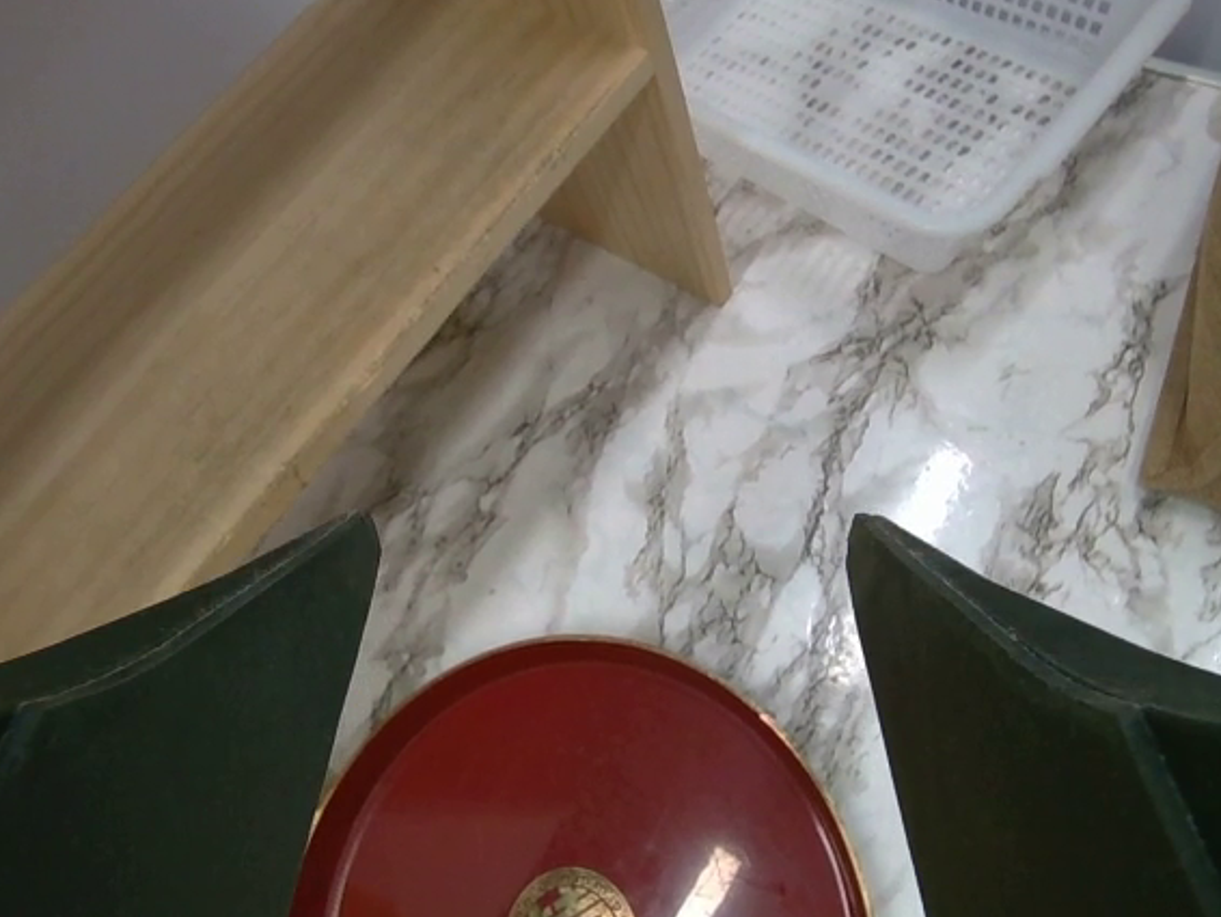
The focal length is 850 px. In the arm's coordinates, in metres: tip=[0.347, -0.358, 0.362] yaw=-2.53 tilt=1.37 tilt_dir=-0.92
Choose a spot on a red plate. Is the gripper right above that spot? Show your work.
Red plate: pixel (568, 786)
Going straight down, the gripper lands at: (772, 759)
Error right in the image ≈ -0.111 m
Error up in the image ≈ -0.010 m
Image right, in the arm's axes = (cos(yaw), sin(yaw)) = (cos(-2.53), sin(-2.53)) = (-0.819, -0.574)
Image up, in the arm's axes = (-sin(yaw), cos(yaw)) = (0.574, -0.819)
Move = error right · image right + error up · image up = -0.111 · (-0.819, -0.574) + (-0.010) · (0.574, -0.819) = (0.085, 0.072) m
Target = tip + move = (0.347, -0.358) + (0.085, 0.072) = (0.432, -0.286) m
Distance to move = √(0.085² + 0.072²) = 0.111 m
Lined up (within 0.02 m)? 0.111 ≥ 0.02, so no
